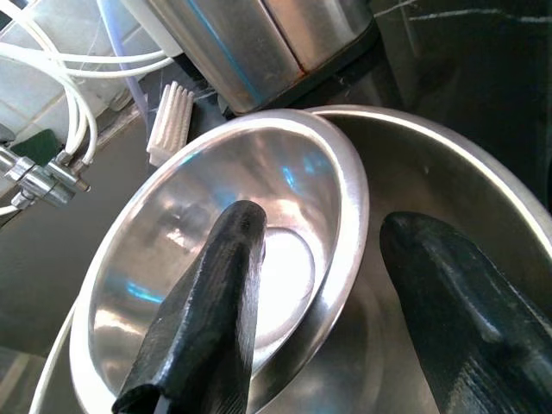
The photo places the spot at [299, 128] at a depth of 12.2 centimeters.
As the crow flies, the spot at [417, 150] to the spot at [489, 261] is 5.6 centimeters.
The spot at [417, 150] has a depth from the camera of 11.4 centimeters.
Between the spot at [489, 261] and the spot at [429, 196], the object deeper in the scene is the spot at [429, 196].
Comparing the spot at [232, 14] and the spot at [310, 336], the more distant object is the spot at [232, 14].
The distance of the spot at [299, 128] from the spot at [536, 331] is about 8.8 centimeters.
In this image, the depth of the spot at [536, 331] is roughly 5.4 centimeters.
